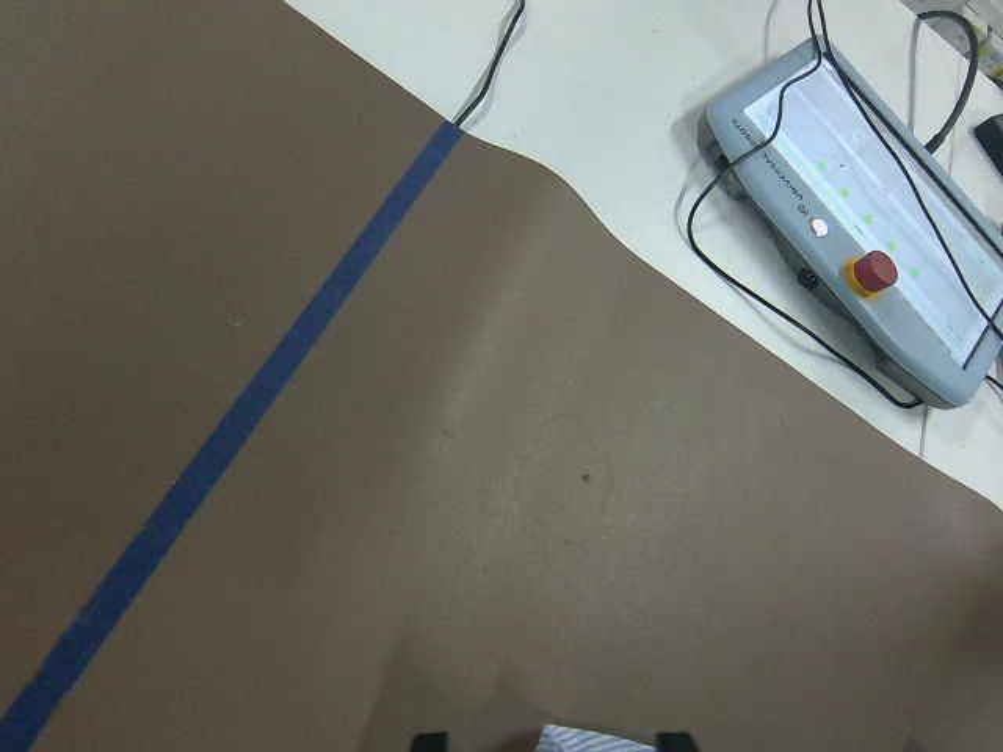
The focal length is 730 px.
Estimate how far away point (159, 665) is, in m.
0.205
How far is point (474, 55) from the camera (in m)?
0.501
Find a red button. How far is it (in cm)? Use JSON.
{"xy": [875, 270], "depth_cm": 51.5}
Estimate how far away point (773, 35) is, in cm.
67.1
